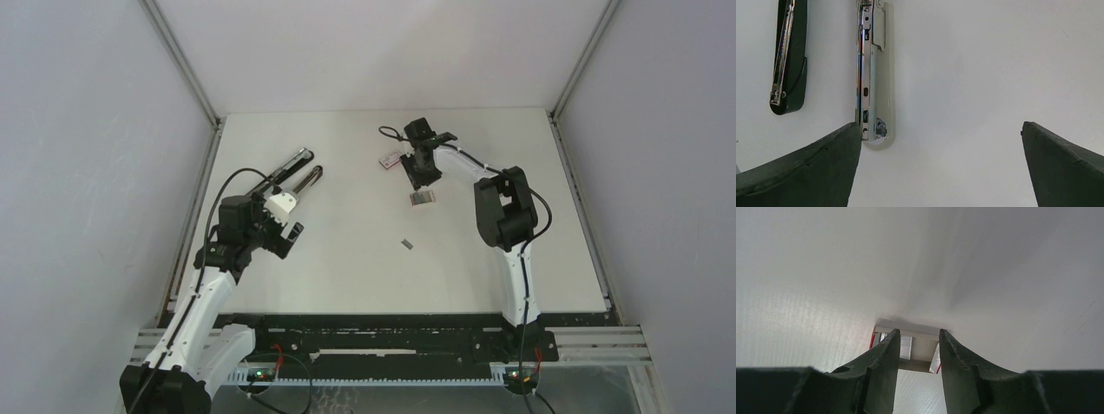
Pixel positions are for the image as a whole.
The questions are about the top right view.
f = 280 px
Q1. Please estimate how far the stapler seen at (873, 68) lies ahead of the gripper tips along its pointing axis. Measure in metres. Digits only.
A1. 0.11

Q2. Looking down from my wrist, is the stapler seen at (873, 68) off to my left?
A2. Yes

